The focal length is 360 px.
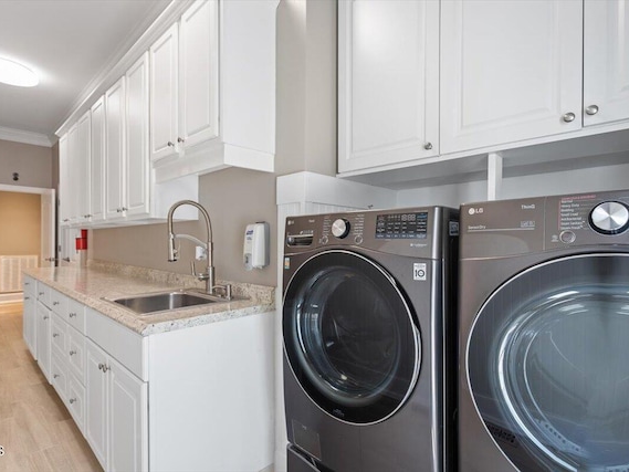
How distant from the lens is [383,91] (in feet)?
5.03

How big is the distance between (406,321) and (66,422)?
2466 millimetres

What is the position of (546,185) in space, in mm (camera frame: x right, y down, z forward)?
(980, -215, 1508)

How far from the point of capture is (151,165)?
2.32 meters

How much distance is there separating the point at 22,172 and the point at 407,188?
6066 mm

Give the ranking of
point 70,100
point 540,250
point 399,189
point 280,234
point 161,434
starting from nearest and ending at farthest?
point 540,250 < point 161,434 < point 280,234 < point 399,189 < point 70,100

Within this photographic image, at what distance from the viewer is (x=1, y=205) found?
6606mm

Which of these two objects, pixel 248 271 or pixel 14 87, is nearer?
pixel 248 271

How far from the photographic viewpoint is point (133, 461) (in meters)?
1.41

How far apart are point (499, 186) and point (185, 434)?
1528mm

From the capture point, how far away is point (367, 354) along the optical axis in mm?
1140

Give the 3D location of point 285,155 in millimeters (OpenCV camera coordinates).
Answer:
(-138, -389, 1743)

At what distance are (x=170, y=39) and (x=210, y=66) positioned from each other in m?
0.55

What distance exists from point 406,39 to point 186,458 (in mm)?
1893

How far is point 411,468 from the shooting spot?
1.00 metres

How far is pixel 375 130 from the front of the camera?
1.57 m

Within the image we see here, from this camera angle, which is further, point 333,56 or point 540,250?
point 333,56

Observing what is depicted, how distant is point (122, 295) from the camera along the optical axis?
200 centimetres

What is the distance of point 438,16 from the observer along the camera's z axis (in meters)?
1.35

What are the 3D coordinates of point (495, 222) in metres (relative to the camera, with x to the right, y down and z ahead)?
(0.44, -0.03, 0.86)

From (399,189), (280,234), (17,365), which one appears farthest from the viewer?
(17,365)

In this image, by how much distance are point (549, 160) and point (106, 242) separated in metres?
4.16

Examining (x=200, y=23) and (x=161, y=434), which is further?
(x=200, y=23)
